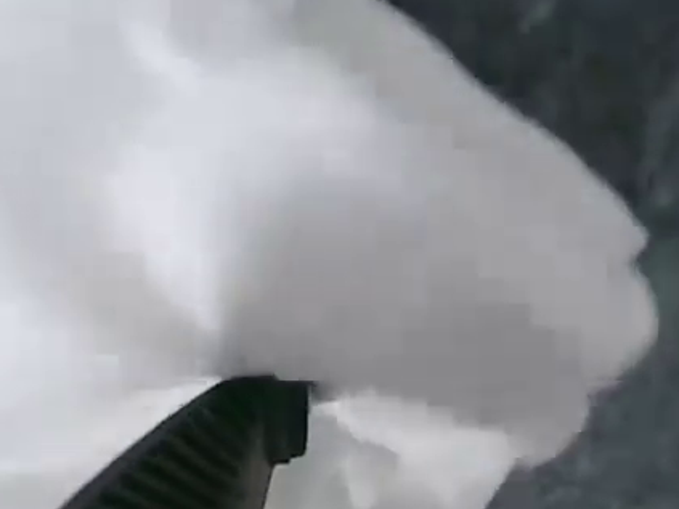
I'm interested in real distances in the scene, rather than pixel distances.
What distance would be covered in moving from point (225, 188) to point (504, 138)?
1.64 inches

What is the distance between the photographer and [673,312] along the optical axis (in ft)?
0.404

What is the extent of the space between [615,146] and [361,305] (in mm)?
45

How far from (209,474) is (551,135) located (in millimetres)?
68

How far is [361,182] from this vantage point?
0.351 feet

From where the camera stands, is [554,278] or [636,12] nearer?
[636,12]

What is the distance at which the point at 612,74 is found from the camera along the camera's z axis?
9.9 cm

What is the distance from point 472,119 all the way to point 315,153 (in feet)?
0.075

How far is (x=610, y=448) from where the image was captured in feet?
0.478

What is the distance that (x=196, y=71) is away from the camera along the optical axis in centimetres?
10.3

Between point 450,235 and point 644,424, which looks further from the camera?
point 644,424

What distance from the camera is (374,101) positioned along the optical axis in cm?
9.9

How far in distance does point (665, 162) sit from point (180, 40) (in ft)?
0.235

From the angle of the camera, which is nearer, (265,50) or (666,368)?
(265,50)

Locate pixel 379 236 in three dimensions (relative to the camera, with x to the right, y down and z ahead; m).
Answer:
(0.006, -0.003, 0.111)

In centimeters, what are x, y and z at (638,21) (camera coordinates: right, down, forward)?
(3.9, -3.0, 9.4)

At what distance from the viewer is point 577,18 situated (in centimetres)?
9.5

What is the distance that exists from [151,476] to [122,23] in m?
0.061

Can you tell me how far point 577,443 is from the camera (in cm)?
14.6

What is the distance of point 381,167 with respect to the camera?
0.105 m

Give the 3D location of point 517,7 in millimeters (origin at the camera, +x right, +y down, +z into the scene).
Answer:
(23, -32, 95)
